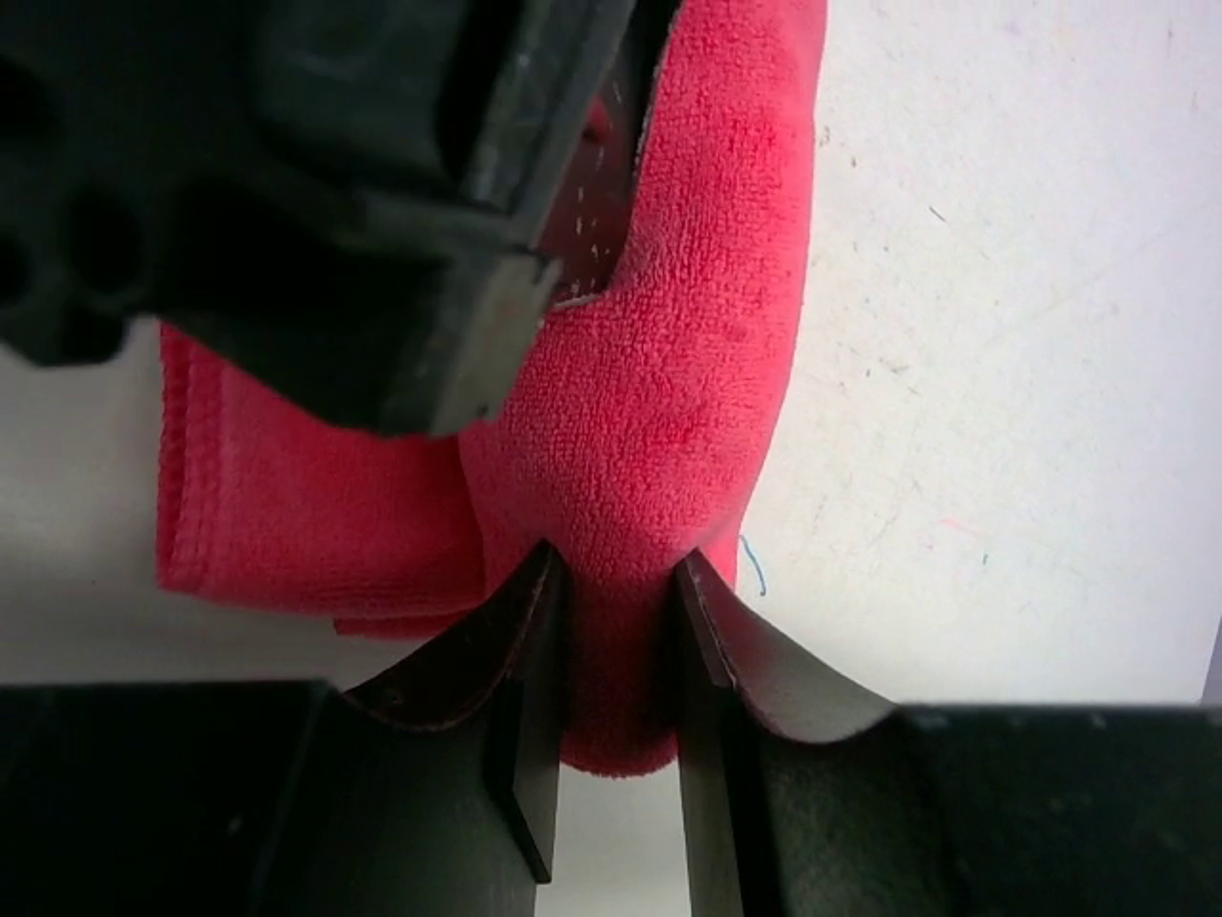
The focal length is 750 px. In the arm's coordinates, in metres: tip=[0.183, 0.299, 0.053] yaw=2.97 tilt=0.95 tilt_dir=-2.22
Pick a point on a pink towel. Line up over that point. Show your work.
Pink towel: pixel (621, 457)
Going straight down, the gripper lands at: (519, 531)
Offset right in the picture ≈ -0.013 m, after correcting for the viewing angle (in raw pixels, the point is right of the landing spot)
Offset up in the picture ≈ 0.022 m
Picture right, in the arm's axes = (cos(yaw), sin(yaw)) = (cos(2.97), sin(2.97)) = (-0.985, 0.171)
Picture up, in the arm's axes = (-sin(yaw), cos(yaw)) = (-0.171, -0.985)
Move = offset right × picture right + offset up × picture up = -0.013 × (-0.985, 0.171) + 0.022 × (-0.171, -0.985) = (0.009, -0.024) m
Target = tip + move = (0.183, 0.299) + (0.009, -0.024) = (0.192, 0.275) m
Length of the move = √(0.009² + (-0.024)²) = 0.026 m
Lined up before the move (within 0.02 m)? 0.026 ≥ 0.02, so no
